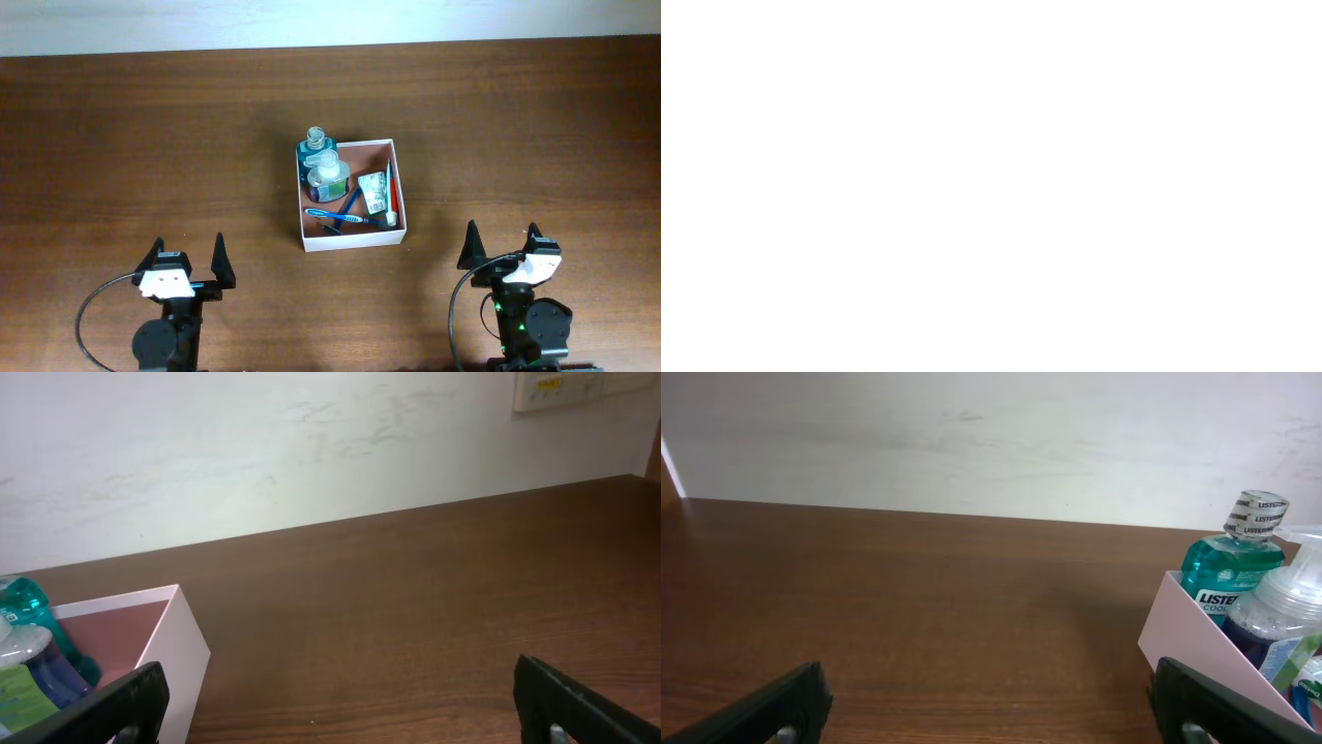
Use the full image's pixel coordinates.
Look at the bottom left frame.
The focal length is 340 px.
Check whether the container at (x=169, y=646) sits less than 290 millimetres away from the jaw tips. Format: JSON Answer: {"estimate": true}
